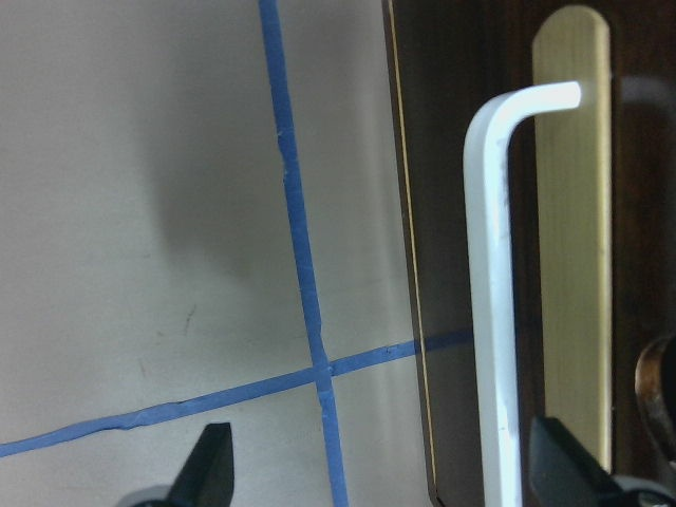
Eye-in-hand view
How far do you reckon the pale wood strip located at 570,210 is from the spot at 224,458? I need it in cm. 12.6
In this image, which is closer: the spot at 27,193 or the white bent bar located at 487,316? white bent bar located at 487,316
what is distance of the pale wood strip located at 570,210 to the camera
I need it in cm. 15.2
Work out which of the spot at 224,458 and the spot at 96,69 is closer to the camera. spot at 224,458
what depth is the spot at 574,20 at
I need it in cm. 13.9
